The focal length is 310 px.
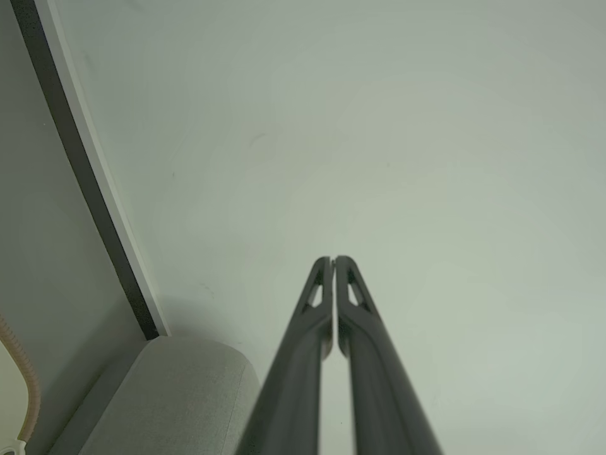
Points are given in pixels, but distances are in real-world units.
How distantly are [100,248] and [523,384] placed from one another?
1233mm

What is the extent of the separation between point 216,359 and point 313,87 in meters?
0.578

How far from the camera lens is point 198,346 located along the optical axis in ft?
2.254

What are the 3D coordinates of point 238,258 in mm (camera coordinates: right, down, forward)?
(-149, 73, 725)

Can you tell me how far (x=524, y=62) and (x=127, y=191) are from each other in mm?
780

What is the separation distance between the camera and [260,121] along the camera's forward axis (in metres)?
0.572

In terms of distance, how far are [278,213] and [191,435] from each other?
0.434m

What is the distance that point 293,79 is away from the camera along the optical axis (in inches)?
21.00

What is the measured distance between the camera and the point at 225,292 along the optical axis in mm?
781

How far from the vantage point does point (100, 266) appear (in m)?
0.714

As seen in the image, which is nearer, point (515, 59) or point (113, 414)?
point (515, 59)

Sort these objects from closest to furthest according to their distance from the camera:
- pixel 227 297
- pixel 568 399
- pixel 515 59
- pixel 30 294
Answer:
pixel 515 59 < pixel 30 294 < pixel 227 297 < pixel 568 399

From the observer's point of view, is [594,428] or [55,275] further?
[594,428]

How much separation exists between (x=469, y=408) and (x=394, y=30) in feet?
3.645

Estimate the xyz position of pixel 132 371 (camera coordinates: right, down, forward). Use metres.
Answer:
(-0.348, 0.293, 0.630)

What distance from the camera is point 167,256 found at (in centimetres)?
73.9

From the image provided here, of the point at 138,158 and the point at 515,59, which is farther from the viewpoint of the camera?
the point at 138,158

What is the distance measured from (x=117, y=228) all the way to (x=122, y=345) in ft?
1.000

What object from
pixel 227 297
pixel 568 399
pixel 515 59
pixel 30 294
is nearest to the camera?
pixel 515 59

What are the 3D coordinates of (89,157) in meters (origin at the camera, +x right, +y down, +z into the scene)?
(-0.414, -0.135, 0.622)

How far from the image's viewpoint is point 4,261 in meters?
0.501

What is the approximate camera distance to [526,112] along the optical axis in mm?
522

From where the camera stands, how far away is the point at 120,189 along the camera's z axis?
66.3cm
